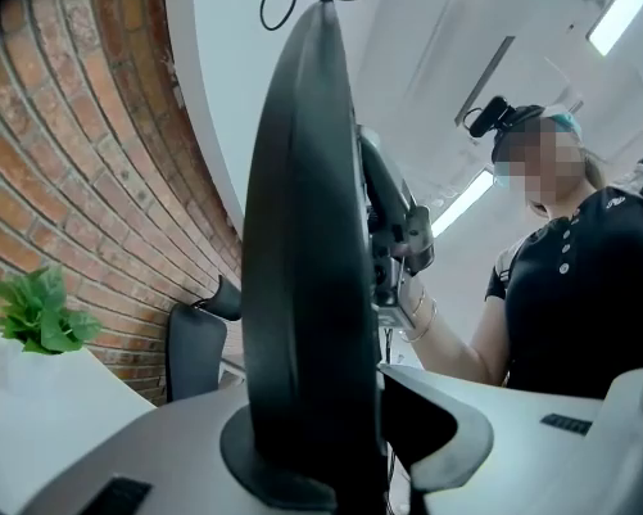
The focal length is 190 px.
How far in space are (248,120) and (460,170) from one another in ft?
6.741

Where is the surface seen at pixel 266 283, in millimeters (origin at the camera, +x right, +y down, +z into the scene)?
(-17, 8, 60)

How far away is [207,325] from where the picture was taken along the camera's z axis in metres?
0.864

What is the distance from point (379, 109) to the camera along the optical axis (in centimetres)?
159.6

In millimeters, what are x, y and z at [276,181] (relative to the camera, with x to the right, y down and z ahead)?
(-16, -26, 66)

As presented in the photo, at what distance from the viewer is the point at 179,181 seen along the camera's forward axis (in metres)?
0.579

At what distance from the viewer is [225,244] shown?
3.318 ft

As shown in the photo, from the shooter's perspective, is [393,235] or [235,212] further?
[235,212]

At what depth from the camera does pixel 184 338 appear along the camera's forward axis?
664mm

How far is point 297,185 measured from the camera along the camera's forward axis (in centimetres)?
6.4

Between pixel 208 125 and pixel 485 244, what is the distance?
3324 mm

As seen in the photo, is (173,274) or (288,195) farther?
(173,274)

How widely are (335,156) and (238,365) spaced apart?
1515mm

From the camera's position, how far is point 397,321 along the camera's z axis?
0.167 meters

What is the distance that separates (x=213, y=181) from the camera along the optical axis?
0.696m

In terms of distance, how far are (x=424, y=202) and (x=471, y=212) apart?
945mm

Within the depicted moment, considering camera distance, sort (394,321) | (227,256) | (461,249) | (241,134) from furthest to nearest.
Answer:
(461,249) → (227,256) → (241,134) → (394,321)

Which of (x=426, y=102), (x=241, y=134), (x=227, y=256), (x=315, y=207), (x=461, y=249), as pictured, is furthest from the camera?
(x=461, y=249)

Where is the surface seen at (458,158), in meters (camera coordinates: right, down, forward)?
(1.346, -1.041, 1.571)

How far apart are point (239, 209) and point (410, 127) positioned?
1787mm

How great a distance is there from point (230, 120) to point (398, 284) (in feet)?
2.178

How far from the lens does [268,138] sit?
71 mm

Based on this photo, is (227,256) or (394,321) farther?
(227,256)
